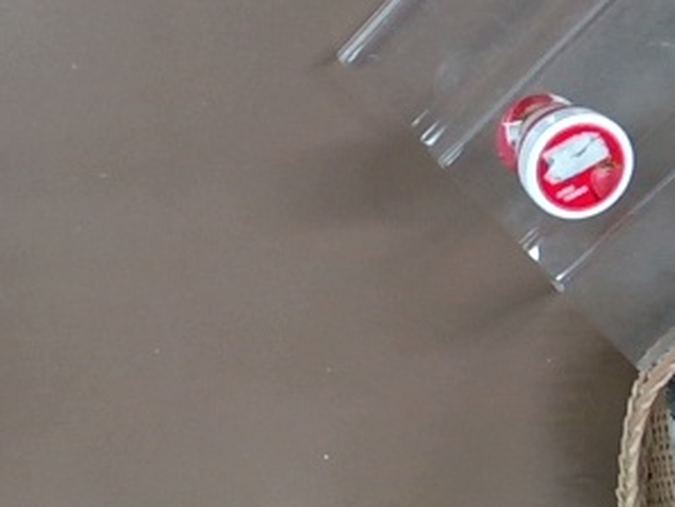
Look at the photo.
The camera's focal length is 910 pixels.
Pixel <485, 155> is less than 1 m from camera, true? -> Yes.
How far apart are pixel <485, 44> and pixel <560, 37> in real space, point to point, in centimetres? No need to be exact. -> I get 5 cm.
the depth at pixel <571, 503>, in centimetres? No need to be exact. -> 72 cm or so.
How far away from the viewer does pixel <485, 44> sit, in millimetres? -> Close to 604 mm.
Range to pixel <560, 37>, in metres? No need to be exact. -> It's 0.60 m away.
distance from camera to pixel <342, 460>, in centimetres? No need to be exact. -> Approximately 70 cm.
